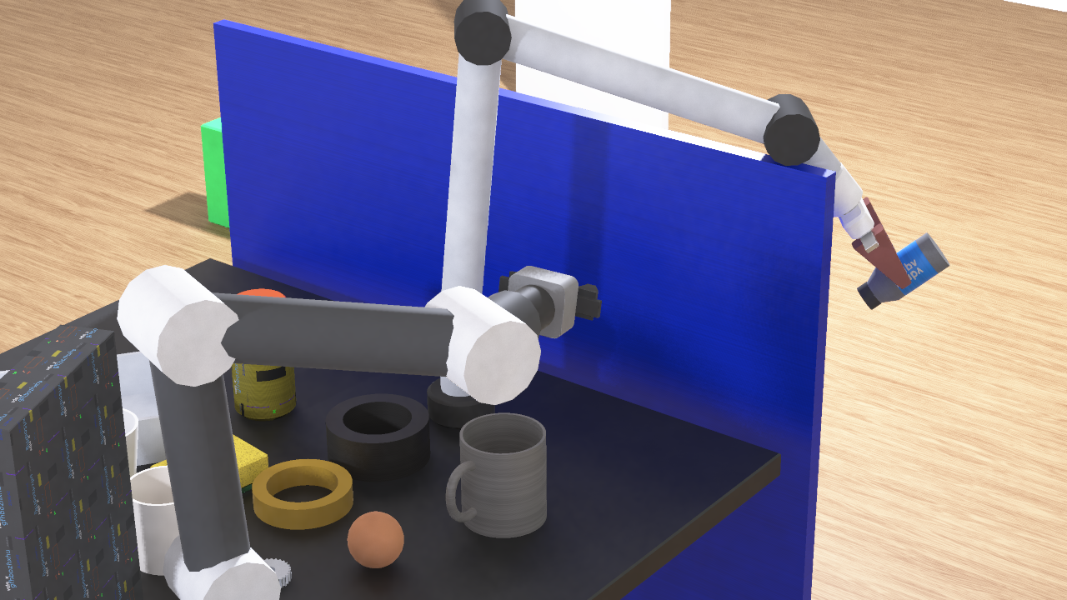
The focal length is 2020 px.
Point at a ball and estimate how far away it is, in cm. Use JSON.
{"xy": [375, 539], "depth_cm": 200.0}
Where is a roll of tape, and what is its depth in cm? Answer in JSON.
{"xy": [306, 510], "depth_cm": 209.1}
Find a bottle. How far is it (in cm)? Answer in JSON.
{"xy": [916, 267], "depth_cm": 224.5}
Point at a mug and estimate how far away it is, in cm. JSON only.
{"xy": [501, 476], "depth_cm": 205.0}
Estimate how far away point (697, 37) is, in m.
6.015
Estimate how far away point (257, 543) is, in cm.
207.6
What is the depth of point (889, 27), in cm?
609.2
